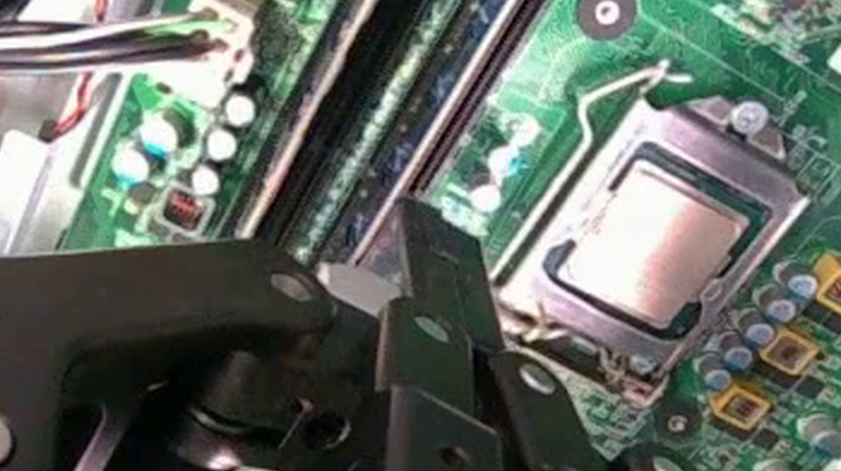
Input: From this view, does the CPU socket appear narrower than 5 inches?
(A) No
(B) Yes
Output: (B) Yes
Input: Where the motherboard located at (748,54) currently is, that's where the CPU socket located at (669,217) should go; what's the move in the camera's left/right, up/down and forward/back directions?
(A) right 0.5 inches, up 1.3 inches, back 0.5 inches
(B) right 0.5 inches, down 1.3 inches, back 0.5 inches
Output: (A) right 0.5 inches, up 1.3 inches, back 0.5 inches
